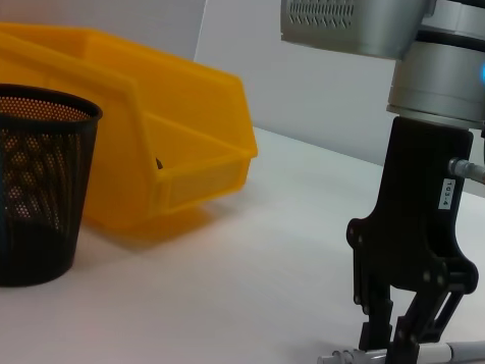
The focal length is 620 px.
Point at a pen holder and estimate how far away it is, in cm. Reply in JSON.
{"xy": [30, 179], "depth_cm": 36.3}
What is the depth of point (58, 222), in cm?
38.1
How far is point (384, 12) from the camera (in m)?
0.282
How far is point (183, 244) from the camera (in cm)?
47.8
